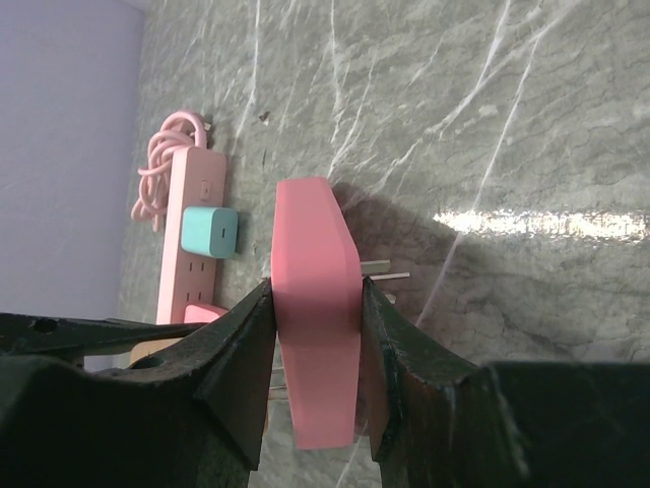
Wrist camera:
(1) For a 0.08m opening, is the teal charger narrow enough?
Solution: Yep.
(2) Camera-to-pink power strip range? A rough figure will do. Use a full sentence.
Solution: The pink power strip sits 0.35m from the camera.
